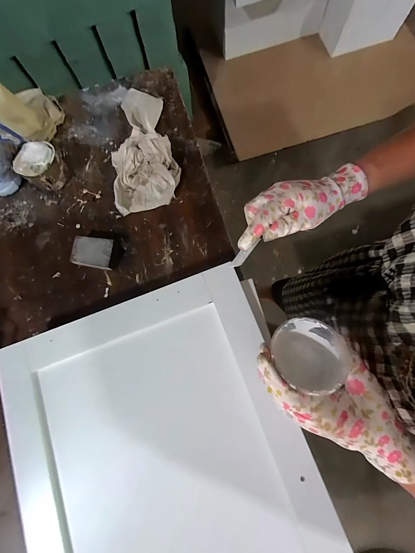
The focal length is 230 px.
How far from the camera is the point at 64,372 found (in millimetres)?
312

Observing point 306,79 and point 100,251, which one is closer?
point 100,251

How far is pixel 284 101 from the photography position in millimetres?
1328

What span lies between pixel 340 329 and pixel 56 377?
1.490 feet

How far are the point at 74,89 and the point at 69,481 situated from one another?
120.2 centimetres

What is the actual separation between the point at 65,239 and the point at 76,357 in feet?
0.693

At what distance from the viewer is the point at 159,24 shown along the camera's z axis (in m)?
0.844

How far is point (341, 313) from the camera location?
0.421 meters

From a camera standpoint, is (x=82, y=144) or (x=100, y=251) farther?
(x=82, y=144)

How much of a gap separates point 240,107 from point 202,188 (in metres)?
1.198

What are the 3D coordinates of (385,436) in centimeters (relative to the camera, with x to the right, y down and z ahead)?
(15.6, 14.0, 20.4)

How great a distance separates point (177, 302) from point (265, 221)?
0.158m

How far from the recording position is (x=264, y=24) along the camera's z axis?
114.0 centimetres

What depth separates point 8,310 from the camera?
39.1 cm

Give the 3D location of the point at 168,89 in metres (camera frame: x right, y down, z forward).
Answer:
(-0.078, -0.376, 0.467)

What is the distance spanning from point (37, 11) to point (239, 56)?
0.980 metres

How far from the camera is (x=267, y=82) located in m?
1.255

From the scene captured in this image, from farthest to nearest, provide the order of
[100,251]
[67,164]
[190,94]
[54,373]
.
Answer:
[190,94] > [67,164] > [100,251] > [54,373]

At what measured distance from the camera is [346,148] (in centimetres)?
118.3

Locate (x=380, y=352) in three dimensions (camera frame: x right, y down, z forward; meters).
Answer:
(0.243, 0.106, 0.327)

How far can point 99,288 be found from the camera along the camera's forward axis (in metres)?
0.392

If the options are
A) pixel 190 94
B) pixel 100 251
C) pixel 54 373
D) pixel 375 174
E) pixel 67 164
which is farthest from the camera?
pixel 190 94

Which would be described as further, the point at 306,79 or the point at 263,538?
the point at 306,79
